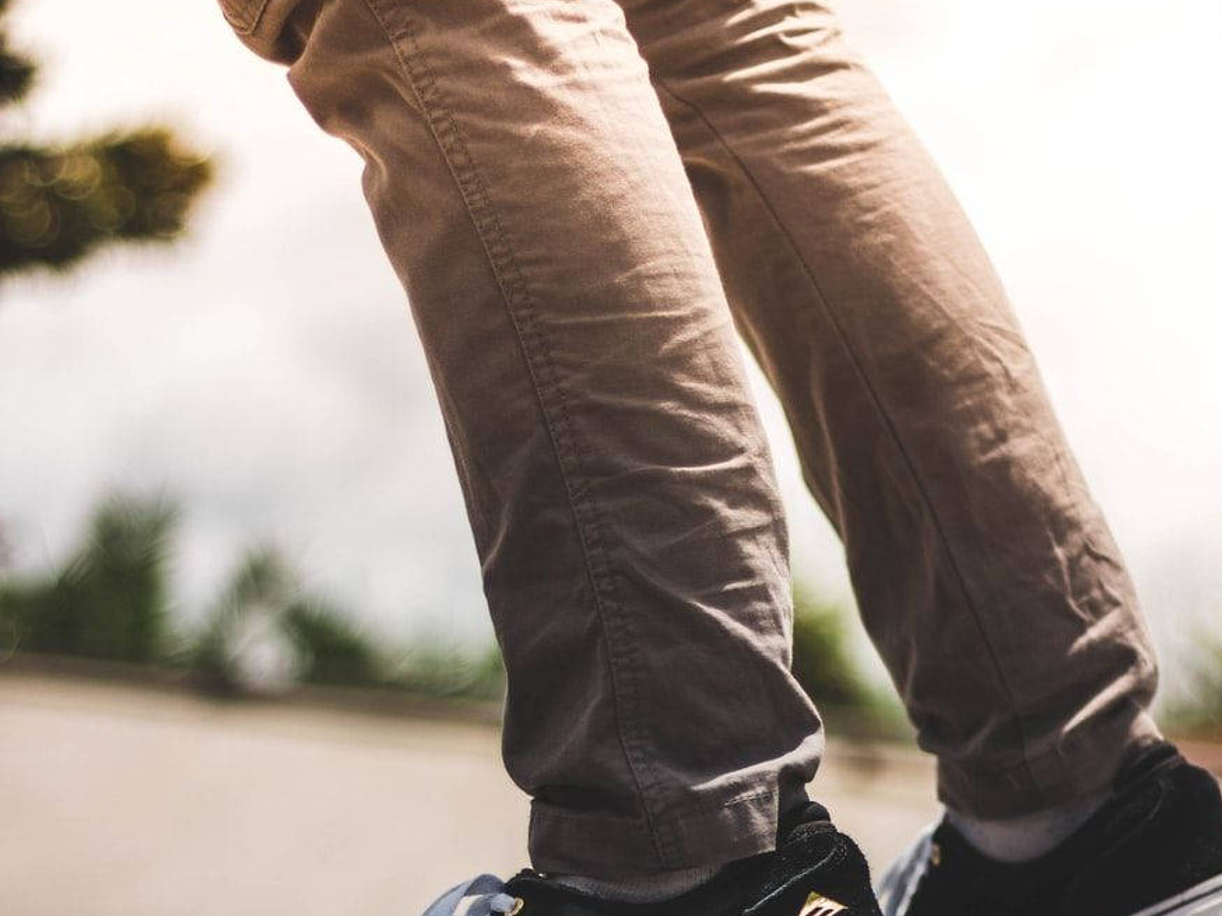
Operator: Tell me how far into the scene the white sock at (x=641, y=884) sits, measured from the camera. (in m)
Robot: 1.379 metres or so.
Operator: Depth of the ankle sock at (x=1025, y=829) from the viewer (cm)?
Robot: The ankle sock at (x=1025, y=829) sits about 164.4 centimetres away.
